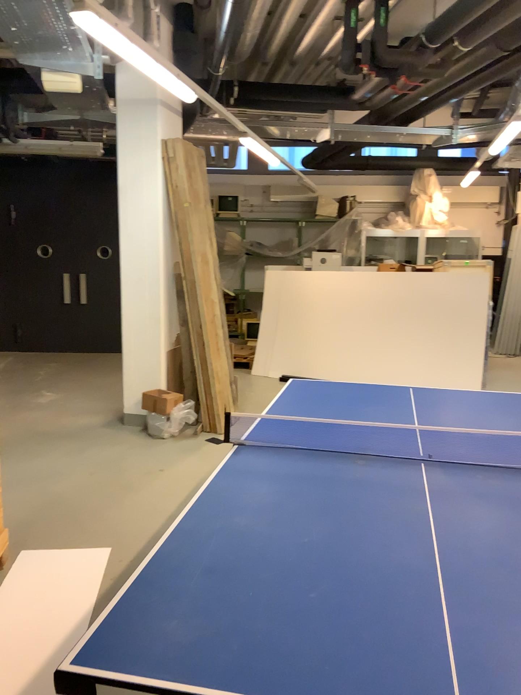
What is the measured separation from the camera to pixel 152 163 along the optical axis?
482cm

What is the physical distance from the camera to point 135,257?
16.1 ft

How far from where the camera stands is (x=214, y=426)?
16.2 feet

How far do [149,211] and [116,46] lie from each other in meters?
1.76

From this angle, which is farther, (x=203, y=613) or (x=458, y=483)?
(x=458, y=483)

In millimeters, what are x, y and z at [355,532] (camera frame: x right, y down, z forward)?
(277, 555, 1670)

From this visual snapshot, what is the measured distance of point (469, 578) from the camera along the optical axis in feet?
4.72

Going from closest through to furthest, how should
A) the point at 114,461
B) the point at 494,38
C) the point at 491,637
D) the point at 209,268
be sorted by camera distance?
the point at 491,637 < the point at 494,38 < the point at 114,461 < the point at 209,268

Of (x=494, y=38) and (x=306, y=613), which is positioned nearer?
(x=306, y=613)

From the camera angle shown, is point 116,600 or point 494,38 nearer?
point 116,600

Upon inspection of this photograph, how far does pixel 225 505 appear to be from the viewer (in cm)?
185

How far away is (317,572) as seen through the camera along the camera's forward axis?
1.45 meters

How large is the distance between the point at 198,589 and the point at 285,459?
0.91 metres

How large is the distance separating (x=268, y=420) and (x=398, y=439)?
2.01ft

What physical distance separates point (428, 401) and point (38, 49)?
10.7ft

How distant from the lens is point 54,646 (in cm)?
223

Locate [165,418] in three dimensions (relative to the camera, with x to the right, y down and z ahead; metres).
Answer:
(-0.79, 0.66, 4.90)

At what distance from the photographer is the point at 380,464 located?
2.21m

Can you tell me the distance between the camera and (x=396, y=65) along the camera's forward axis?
13.9ft

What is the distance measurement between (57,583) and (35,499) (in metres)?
1.00

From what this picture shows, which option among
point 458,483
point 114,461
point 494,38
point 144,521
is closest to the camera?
point 458,483

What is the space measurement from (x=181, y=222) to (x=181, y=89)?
1.12m

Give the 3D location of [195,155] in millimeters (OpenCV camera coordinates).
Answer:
(-546, -1579, 4938)
